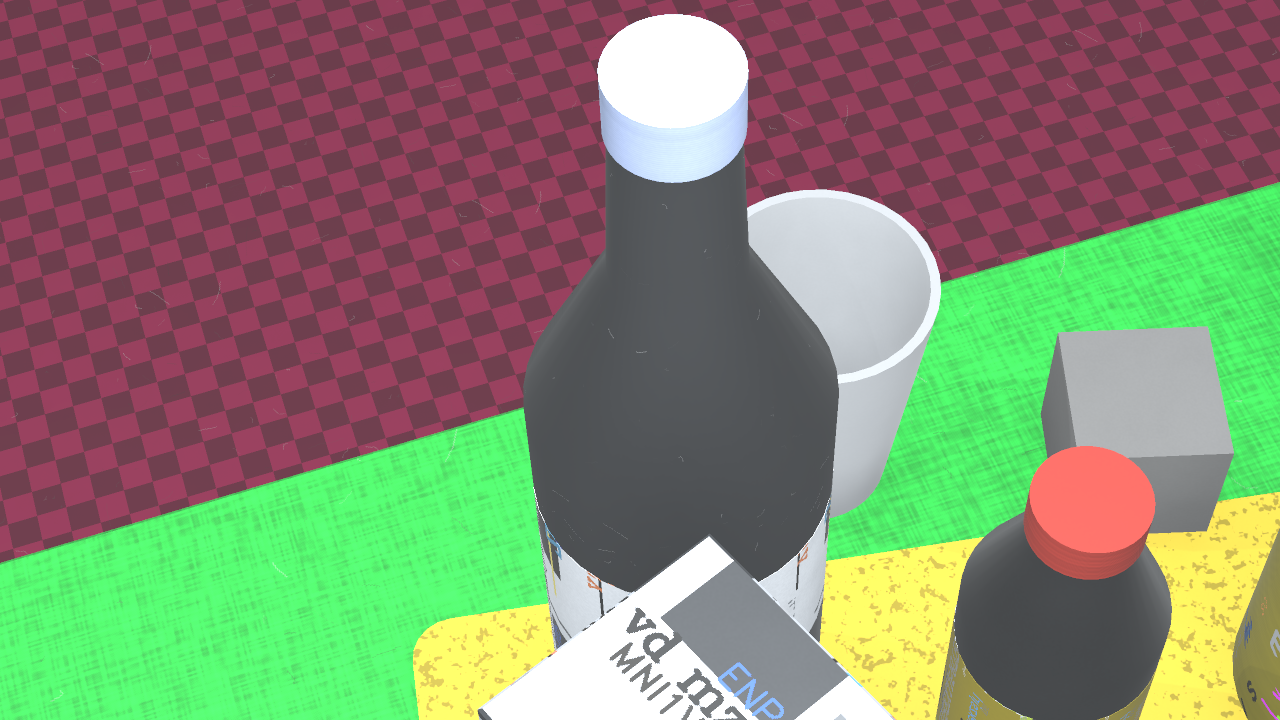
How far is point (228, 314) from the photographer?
6.083ft

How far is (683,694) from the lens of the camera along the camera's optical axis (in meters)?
0.47

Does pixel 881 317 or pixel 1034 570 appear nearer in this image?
pixel 1034 570

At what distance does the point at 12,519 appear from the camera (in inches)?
68.93

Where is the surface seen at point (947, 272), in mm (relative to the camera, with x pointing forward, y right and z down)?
(1857, 250, -71)

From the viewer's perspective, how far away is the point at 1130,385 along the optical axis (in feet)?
2.33

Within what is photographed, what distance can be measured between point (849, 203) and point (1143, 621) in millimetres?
180

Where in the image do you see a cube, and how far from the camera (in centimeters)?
(1146,413), 70.5 centimeters

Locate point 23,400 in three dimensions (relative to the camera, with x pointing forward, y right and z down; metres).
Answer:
(1.812, -0.489, 0.032)

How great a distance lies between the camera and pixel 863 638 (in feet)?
2.35

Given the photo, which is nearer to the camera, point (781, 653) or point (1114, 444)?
point (781, 653)

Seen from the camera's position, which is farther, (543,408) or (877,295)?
(877,295)

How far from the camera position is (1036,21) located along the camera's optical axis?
200.8cm

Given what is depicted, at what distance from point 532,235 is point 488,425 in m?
1.13

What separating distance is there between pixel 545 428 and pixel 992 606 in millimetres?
128

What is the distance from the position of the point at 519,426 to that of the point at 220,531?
0.10 m

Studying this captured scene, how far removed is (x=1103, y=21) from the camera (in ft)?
6.58

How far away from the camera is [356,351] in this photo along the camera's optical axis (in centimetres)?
183.0
